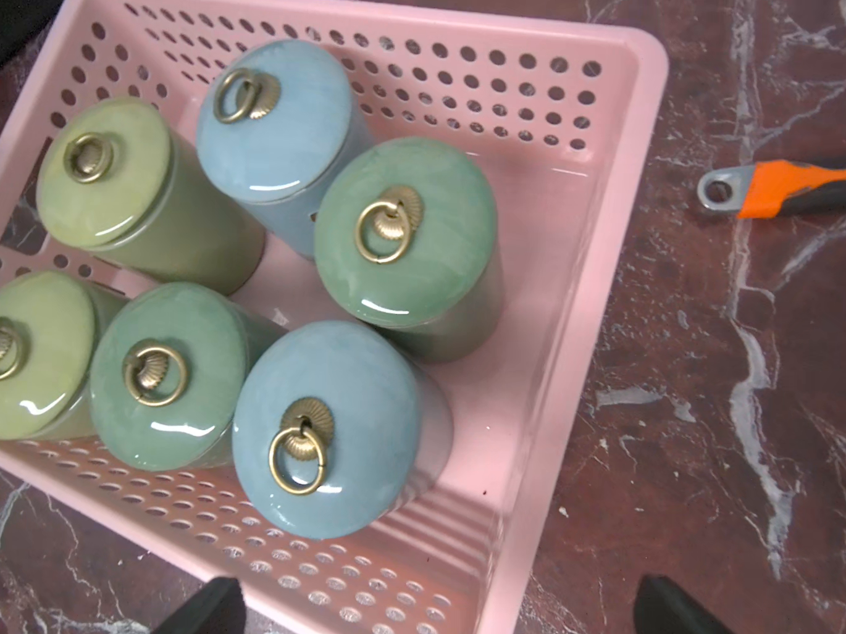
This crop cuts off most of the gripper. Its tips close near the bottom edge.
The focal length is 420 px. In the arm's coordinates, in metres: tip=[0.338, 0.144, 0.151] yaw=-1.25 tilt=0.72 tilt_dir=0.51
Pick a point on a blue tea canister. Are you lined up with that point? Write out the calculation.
Blue tea canister: pixel (342, 418)
Going straight down, the gripper lands at: (481, 524)
Offset right in the image ~ -0.043 m
Offset up in the image ~ 0.044 m
Image right, in the arm's axes = (cos(yaw), sin(yaw)) = (cos(-1.25), sin(-1.25)) = (0.315, -0.949)
Image up, in the arm's axes = (-sin(yaw), cos(yaw)) = (0.949, 0.315)
Move = offset right * image right + offset up * image up = -0.043 * (0.315, -0.949) + 0.044 * (0.949, 0.315) = (0.028, 0.055) m
New position = tip + move = (0.338, 0.144) + (0.028, 0.055) = (0.366, 0.199) m
Distance to move = sqrt(0.028**2 + 0.055**2) = 0.062 m
Lined up (within 0.02 m)? 0.062 >= 0.02, so no
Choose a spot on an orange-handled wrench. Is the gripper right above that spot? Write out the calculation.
Orange-handled wrench: pixel (774, 187)
Going straight down, the gripper lands at: (481, 524)
Offset right in the image ~ 0.158 m
Offset up in the image ~ 0.160 m
Image right, in the arm's axes = (cos(yaw), sin(yaw)) = (cos(-1.25), sin(-1.25)) = (0.315, -0.949)
Image up, in the arm's axes = (-sin(yaw), cos(yaw)) = (0.949, 0.315)
Move = offset right * image right + offset up * image up = 0.158 * (0.315, -0.949) + 0.160 * (0.949, 0.315) = (0.202, -0.100) m
New position = tip + move = (0.338, 0.144) + (0.202, -0.100) = (0.540, 0.044) m
Distance to move = sqrt(0.202**2 + (-0.100)**2) = 0.225 m
Lined up (within 0.02 m)? 0.225 >= 0.02, so no
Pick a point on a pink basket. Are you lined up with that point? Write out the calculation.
Pink basket: pixel (540, 94)
Going straight down, the gripper lands at: (481, 524)
Offset right in the image ~ 0.037 m
Offset up in the image ~ 0.198 m
Image right, in the arm's axes = (cos(yaw), sin(yaw)) = (cos(-1.25), sin(-1.25)) = (0.315, -0.949)
Image up, in the arm's axes = (-sin(yaw), cos(yaw)) = (0.949, 0.315)
Move = offset right * image right + offset up * image up = 0.037 * (0.315, -0.949) + 0.198 * (0.949, 0.315) = (0.200, 0.027) m
New position = tip + move = (0.338, 0.144) + (0.200, 0.027) = (0.538, 0.171) m
Distance to move = sqrt(0.200**2 + 0.027**2) = 0.202 m
Lined up (within 0.02 m)? 0.202 >= 0.02, so no
